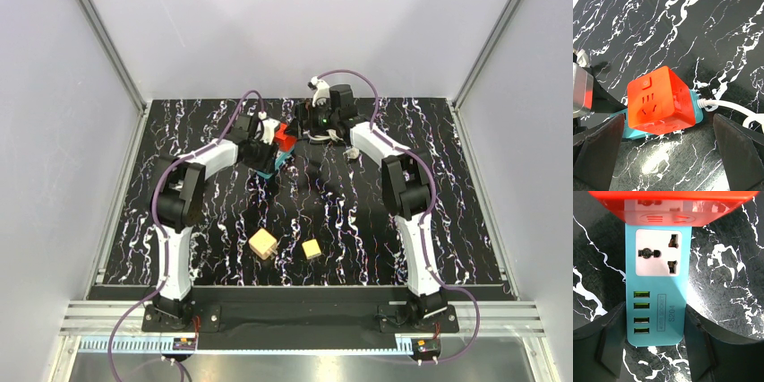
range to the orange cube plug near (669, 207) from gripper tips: 10 centimetres
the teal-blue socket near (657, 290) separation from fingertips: 3 centimetres
